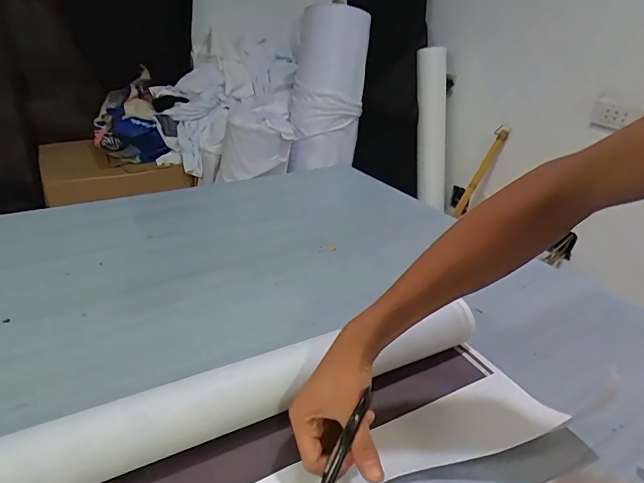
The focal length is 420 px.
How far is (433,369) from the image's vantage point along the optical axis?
21.43 inches

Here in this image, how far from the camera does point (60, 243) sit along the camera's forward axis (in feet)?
2.214

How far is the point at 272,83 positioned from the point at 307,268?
133.0 centimetres

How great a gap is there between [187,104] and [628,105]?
1.475 metres

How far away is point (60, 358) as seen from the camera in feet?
1.611

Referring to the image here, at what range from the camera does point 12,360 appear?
0.485 meters

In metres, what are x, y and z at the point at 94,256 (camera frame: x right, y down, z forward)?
(-0.383, 0.026, 0.674)

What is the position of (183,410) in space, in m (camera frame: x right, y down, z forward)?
(-0.135, 0.164, 0.395)

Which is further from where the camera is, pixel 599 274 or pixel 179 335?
pixel 599 274

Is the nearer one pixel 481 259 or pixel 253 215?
pixel 481 259

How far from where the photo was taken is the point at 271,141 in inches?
54.62

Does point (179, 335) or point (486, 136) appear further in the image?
point (486, 136)

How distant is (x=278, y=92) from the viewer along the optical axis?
181.0cm

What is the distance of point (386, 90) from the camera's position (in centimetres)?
163.6

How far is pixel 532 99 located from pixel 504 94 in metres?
0.087

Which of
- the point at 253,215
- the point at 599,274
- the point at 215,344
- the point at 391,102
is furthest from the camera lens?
the point at 391,102

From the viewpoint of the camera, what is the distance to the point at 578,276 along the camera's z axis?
0.682 metres

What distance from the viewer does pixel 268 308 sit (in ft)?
2.060

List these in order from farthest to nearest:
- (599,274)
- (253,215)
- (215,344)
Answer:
(253,215) → (599,274) → (215,344)

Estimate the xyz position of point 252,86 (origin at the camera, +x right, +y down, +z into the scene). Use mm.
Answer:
(-312, -686, 1832)

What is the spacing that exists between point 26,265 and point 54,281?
6.0cm

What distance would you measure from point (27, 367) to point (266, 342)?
29.4 cm

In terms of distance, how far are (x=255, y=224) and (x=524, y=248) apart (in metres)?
0.559
